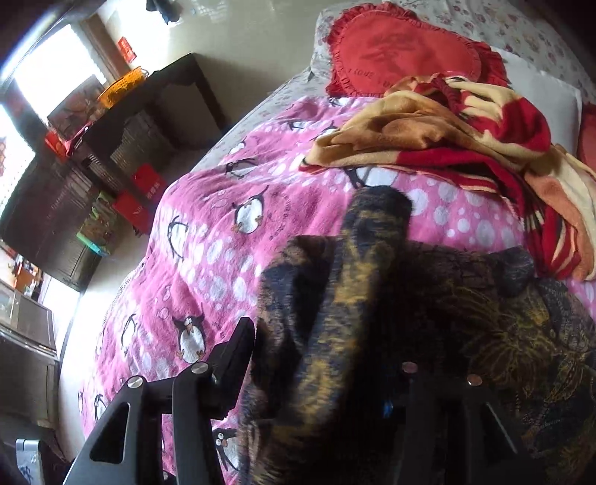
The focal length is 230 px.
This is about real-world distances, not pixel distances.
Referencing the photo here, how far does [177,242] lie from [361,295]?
0.240 m

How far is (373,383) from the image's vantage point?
7.5 centimetres

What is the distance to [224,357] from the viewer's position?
0.080 m

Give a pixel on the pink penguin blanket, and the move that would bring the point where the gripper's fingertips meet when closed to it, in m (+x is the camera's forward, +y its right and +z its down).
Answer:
[223,231], offset (0.077, -0.073, -0.067)

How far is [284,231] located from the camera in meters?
0.184

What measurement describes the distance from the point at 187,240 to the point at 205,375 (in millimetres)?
201

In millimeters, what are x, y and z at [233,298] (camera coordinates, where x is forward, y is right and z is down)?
(190, -57, 29)

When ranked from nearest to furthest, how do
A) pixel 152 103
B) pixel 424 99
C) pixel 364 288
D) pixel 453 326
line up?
1. pixel 364 288
2. pixel 453 326
3. pixel 424 99
4. pixel 152 103

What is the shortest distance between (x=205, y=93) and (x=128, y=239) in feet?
3.783

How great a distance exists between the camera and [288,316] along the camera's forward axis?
0.311 feet

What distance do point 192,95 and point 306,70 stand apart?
1.010 m

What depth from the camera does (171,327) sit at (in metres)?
0.198

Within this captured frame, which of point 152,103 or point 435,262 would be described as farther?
point 152,103

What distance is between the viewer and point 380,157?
0.522 ft

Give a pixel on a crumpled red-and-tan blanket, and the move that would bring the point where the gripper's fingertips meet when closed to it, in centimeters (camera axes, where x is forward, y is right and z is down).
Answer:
(447, 130), offset (-0.6, 10.9, -13.6)

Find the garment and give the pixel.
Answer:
(372, 317)

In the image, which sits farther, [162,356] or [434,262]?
[162,356]

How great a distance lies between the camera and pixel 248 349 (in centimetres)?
9.3

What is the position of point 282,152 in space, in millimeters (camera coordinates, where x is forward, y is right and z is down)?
(301, -25, -161)

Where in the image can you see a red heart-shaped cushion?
(402,56)

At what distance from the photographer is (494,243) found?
0.402ft
